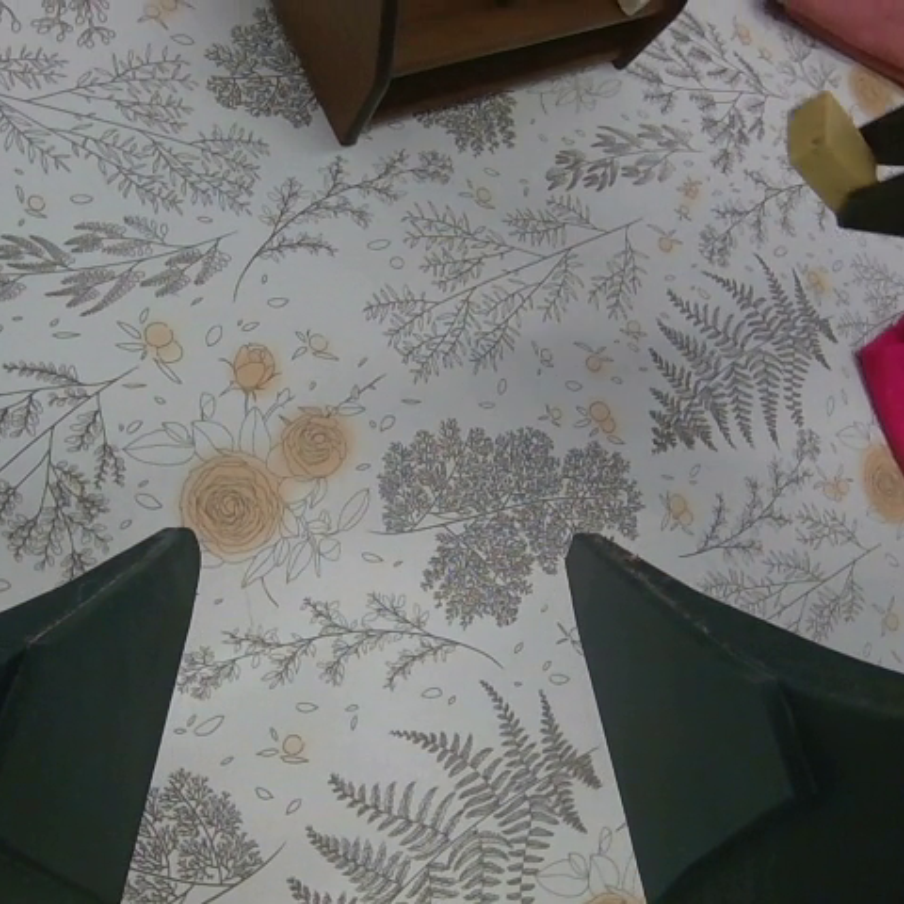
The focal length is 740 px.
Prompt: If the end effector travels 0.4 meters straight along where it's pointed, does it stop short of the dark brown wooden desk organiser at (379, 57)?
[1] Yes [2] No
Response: [2] No

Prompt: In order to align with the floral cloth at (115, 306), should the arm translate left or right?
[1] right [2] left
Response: [2] left

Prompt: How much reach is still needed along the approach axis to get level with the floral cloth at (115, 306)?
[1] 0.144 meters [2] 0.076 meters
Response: [1] 0.144 meters

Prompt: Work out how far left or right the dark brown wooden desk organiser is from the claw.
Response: left: 0.003 meters

